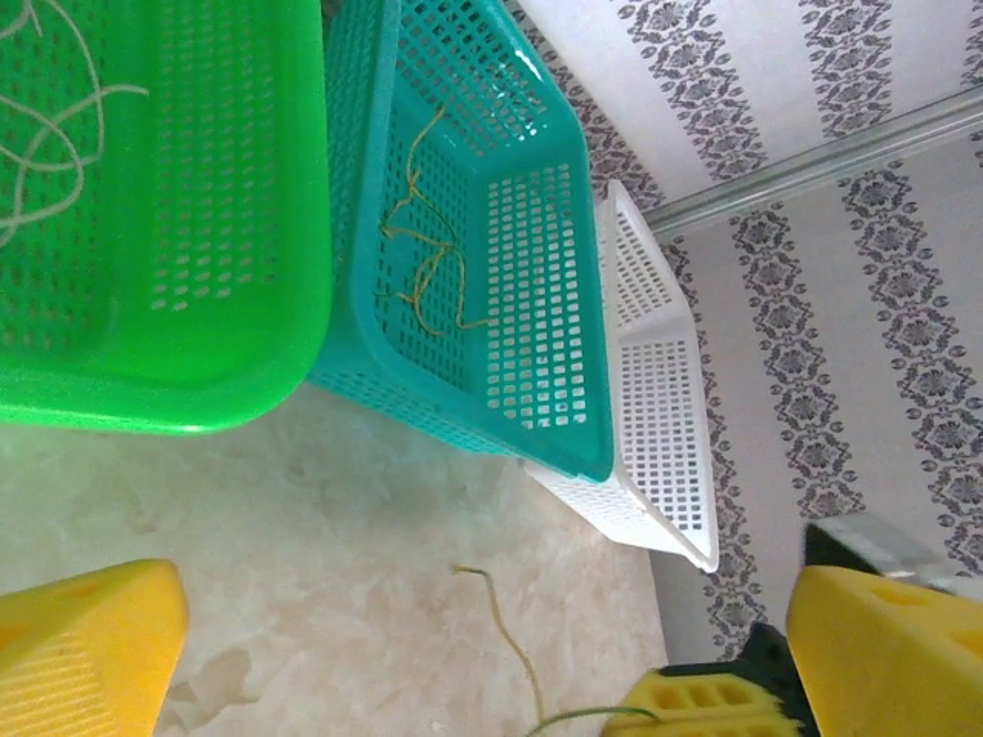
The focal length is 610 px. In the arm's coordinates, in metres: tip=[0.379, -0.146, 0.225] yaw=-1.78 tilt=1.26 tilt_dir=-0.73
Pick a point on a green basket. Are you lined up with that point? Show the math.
Green basket: at (165, 306)
Spot straight below the gripper: left of the picture
Offset right in the picture ≈ 0.019 m
Offset up in the picture ≈ 0.134 m
Picture right, in the arm's axes = (cos(yaw), sin(yaw)) = (cos(-1.78), sin(-1.78)) = (-0.208, -0.978)
Picture up, in the arm's axes = (-sin(yaw), cos(yaw)) = (0.978, -0.208)
Move = offset right × picture right + offset up × picture up = 0.019 × (-0.208, -0.978) + 0.134 × (0.978, -0.208) = (0.127, -0.046) m
New position = tip + move = (0.379, -0.146) + (0.127, -0.046) = (0.506, -0.192) m
Length of the move = √(0.127² + (-0.046)²) = 0.135 m
Lined up (within 0.02 m)? 0.135 ≥ 0.02, so no
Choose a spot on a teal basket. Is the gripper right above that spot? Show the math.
Teal basket: at (513, 384)
Spot straight below the gripper: left of the picture
Offset right in the picture ≈ 0.281 m
Offset up in the picture ≈ 0.211 m
Picture right, in the arm's axes = (cos(yaw), sin(yaw)) = (cos(-1.78), sin(-1.78)) = (-0.208, -0.978)
Picture up, in the arm's axes = (-sin(yaw), cos(yaw)) = (0.978, -0.208)
Move = offset right × picture right + offset up × picture up = 0.281 × (-0.208, -0.978) + 0.211 × (0.978, -0.208) = (0.148, -0.319) m
New position = tip + move = (0.379, -0.146) + (0.148, -0.319) = (0.527, -0.465) m
Length of the move = √(0.148² + (-0.319)²) = 0.352 m
Lined up (within 0.02 m)? 0.352 ≥ 0.02, so no
